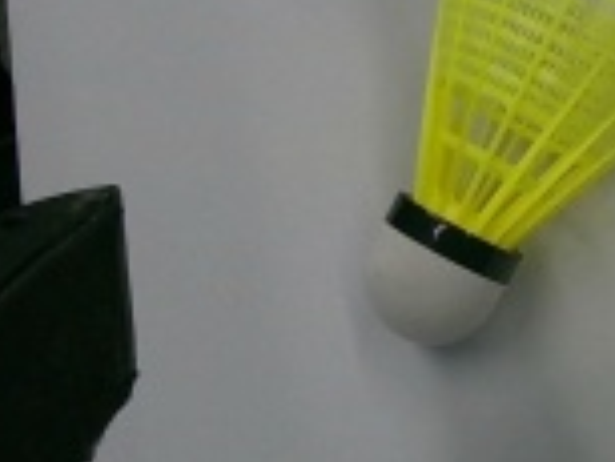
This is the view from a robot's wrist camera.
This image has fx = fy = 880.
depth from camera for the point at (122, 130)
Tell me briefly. 21.5 centimetres or so.
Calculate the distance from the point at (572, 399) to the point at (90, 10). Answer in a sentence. I'd say 15.3 centimetres.
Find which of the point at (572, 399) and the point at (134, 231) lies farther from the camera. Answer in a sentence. The point at (134, 231) is the farther one.
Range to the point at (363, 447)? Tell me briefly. 17.3 centimetres, roughly.
